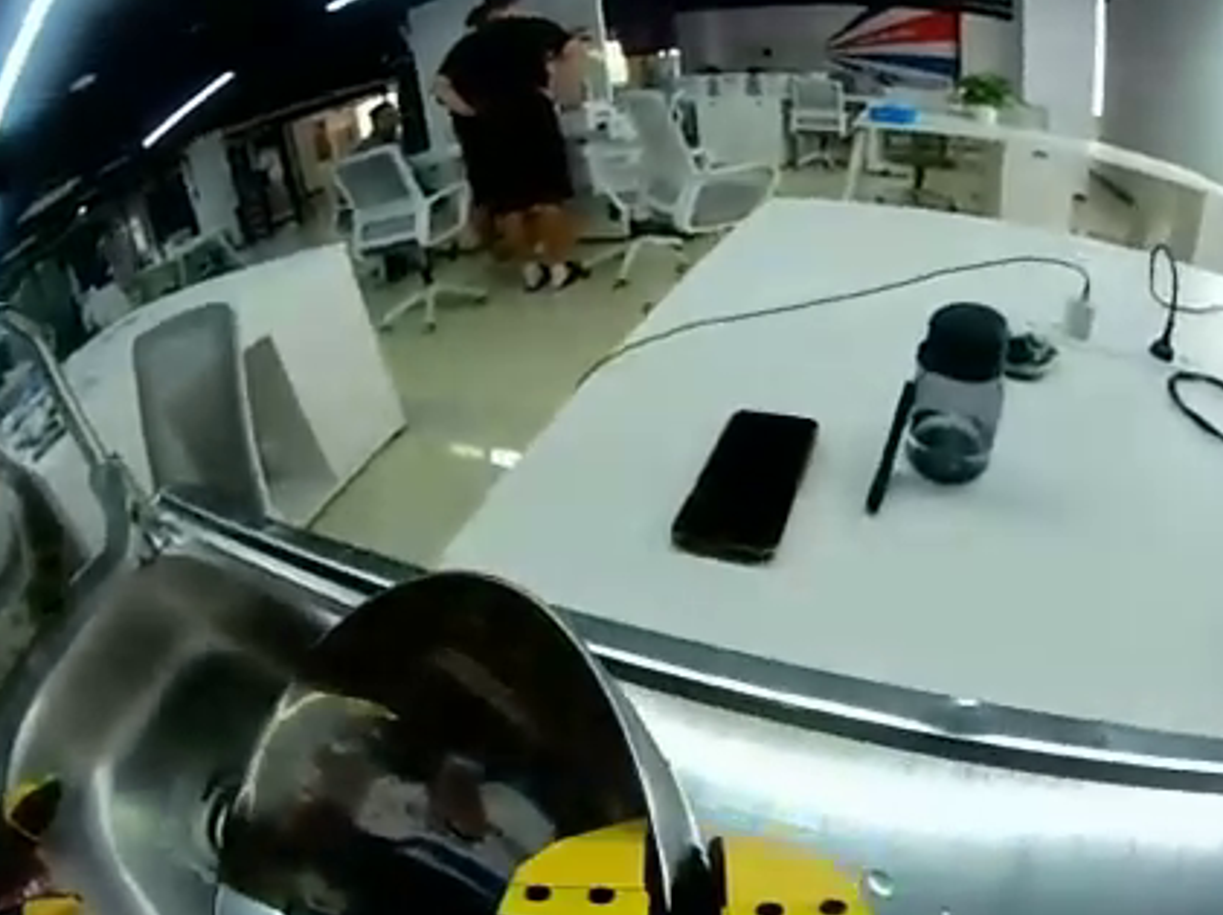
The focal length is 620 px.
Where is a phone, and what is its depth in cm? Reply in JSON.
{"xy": [733, 518], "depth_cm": 43.4}
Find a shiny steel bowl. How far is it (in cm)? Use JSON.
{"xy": [454, 736], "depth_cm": 18.0}
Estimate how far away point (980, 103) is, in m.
2.669
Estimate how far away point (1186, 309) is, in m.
0.723
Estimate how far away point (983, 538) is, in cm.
41.0
